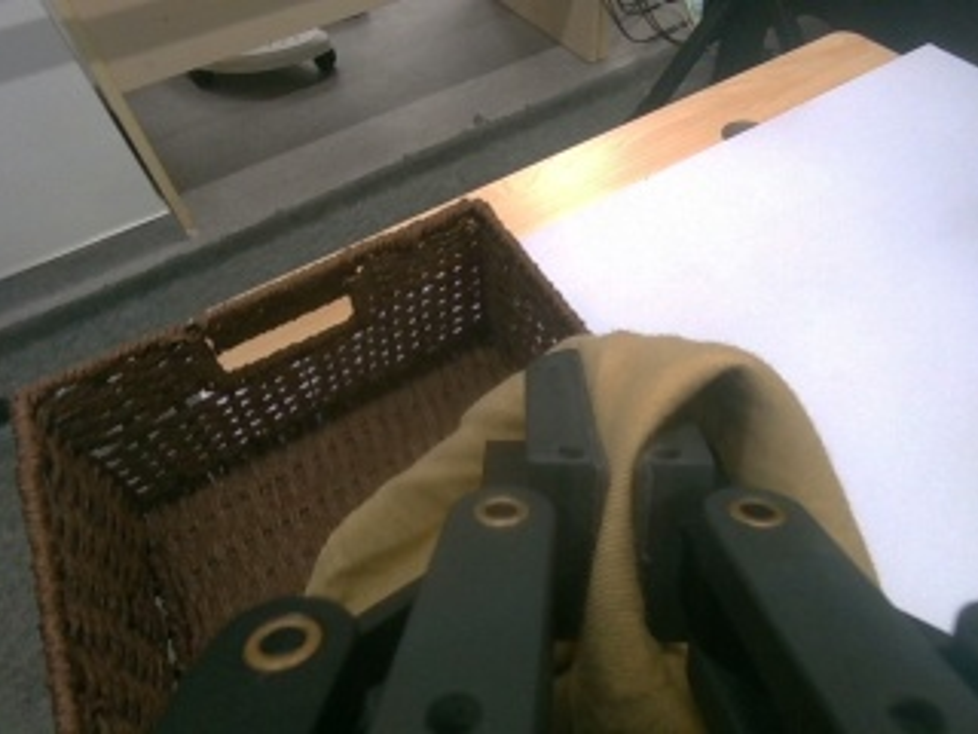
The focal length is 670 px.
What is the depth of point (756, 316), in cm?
49.0
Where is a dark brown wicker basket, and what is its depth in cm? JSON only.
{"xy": [197, 466], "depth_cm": 40.9}
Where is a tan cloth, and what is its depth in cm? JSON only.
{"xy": [655, 374], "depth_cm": 9.5}
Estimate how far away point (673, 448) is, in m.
0.085
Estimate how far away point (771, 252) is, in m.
0.530
